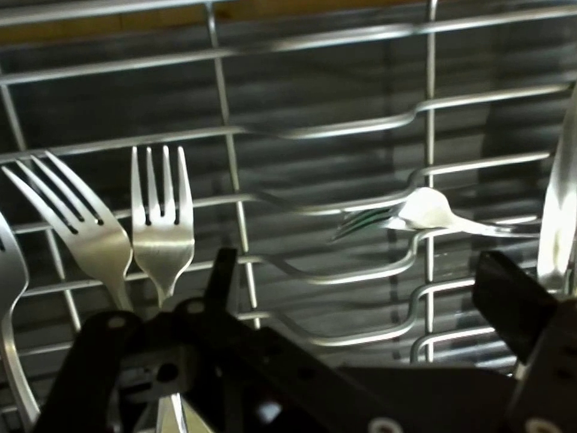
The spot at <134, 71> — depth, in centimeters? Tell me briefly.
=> From the viewpoint of this photo, the spot at <134, 71> is 18.3 centimeters away.
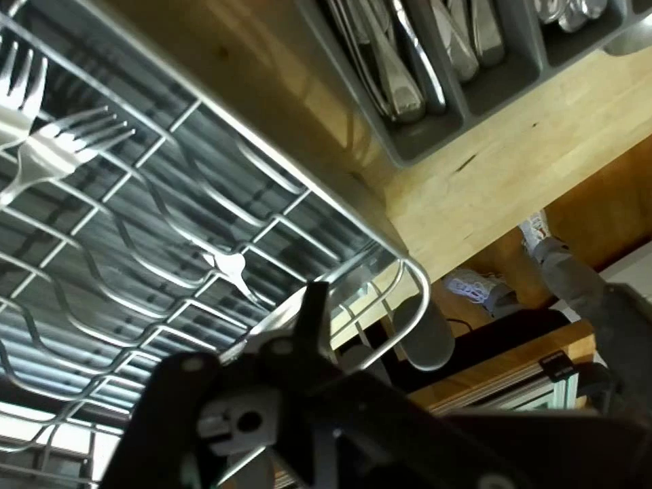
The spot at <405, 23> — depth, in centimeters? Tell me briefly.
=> From the viewpoint of this photo, the spot at <405, 23> is 31.0 centimeters away.
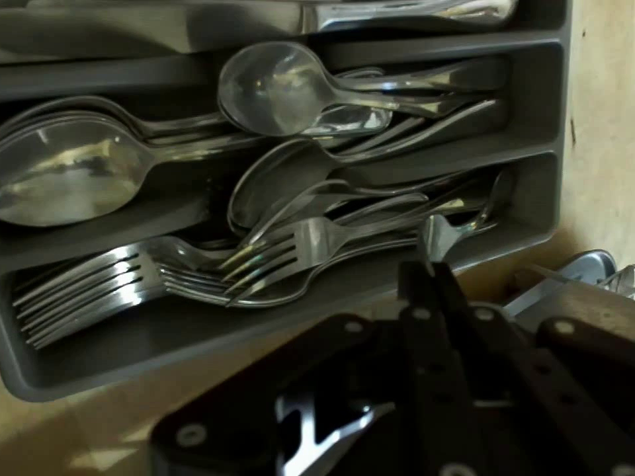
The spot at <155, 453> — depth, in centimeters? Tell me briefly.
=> From the viewpoint of this photo, the spot at <155, 453> is 8.0 centimeters away.
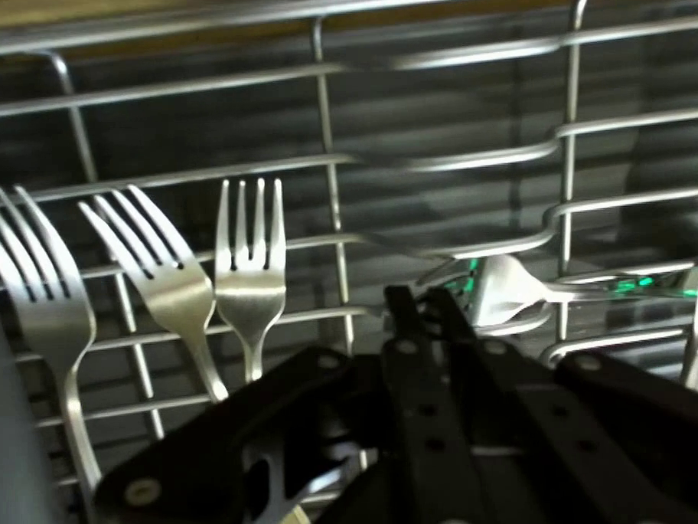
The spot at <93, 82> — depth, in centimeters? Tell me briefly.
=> From the viewpoint of this photo, the spot at <93, 82> is 18.9 centimeters away.
